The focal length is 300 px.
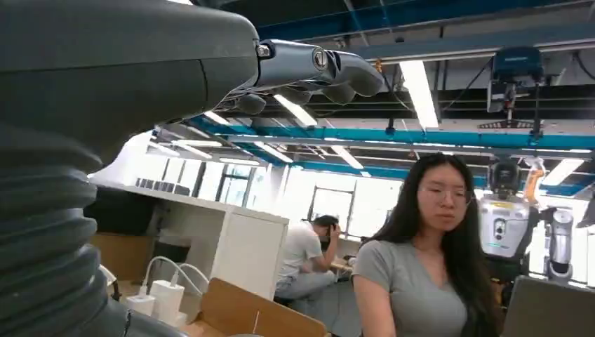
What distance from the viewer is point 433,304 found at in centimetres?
66.9
